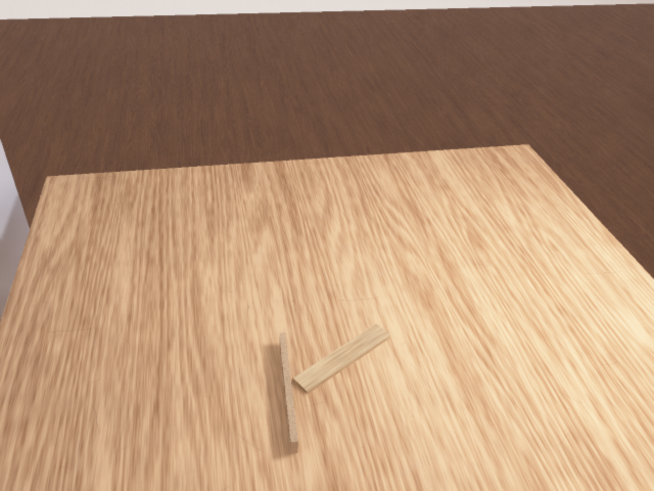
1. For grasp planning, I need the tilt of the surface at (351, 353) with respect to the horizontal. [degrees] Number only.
1
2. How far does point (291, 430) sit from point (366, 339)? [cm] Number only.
18.4
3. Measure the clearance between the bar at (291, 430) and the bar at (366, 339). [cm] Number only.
0.4
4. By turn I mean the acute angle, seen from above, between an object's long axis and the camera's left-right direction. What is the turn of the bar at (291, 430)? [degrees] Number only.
82
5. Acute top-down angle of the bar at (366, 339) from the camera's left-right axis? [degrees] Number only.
42
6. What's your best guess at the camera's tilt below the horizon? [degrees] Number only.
38
